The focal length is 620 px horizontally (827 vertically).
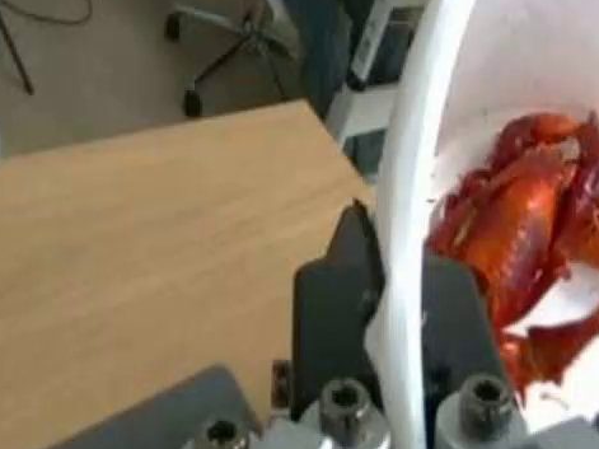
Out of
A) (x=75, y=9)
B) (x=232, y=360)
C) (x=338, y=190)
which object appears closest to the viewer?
(x=232, y=360)

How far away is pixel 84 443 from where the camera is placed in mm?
504

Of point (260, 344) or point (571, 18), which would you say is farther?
point (260, 344)

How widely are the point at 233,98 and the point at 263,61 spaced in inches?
11.47

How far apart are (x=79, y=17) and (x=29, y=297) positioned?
188.8 cm

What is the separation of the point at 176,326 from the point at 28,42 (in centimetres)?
175.1

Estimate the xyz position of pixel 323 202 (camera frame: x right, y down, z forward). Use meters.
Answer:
(0.033, -0.021, 0.799)

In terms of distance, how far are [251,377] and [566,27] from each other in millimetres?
447

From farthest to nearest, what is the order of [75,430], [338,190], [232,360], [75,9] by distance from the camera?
1. [75,9]
2. [338,190]
3. [232,360]
4. [75,430]

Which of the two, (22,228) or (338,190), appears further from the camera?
(338,190)

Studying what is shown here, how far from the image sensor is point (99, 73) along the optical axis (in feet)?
7.02

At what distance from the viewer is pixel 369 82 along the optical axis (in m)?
1.62

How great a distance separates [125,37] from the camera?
2.31 meters

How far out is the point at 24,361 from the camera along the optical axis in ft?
1.74

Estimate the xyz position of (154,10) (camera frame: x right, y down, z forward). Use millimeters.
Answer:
(-573, -638, 2487)

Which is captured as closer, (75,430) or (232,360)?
(75,430)

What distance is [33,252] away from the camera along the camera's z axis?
0.60 metres

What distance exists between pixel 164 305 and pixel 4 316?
0.14 meters

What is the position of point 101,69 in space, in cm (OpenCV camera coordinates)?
(-67.9, -40.0, 214.9)

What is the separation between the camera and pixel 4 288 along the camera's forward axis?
1.849 ft

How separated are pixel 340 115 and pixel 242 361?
3.767 ft

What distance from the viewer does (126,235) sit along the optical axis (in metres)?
0.65

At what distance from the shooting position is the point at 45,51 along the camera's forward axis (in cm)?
209.0
